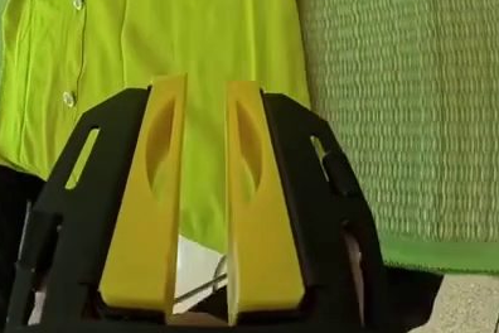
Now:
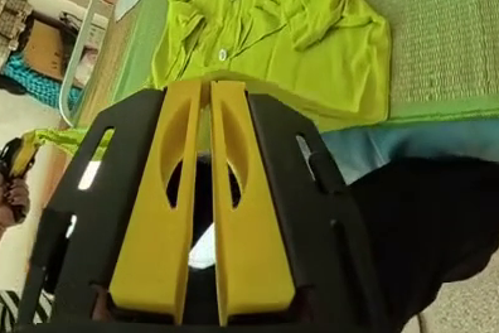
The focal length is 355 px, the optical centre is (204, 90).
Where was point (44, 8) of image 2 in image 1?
out of view
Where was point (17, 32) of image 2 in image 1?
out of view
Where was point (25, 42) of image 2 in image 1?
out of view
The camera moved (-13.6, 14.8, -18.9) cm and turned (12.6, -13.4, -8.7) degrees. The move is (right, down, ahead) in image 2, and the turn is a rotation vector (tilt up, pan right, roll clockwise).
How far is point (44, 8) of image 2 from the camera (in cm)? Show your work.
Same point in image 1: out of view, so can't triangulate
Estimated depth ≈ 317.7 cm
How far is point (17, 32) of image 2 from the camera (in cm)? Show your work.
Same point in image 1: out of view, so can't triangulate
Estimated depth ≈ 294.2 cm
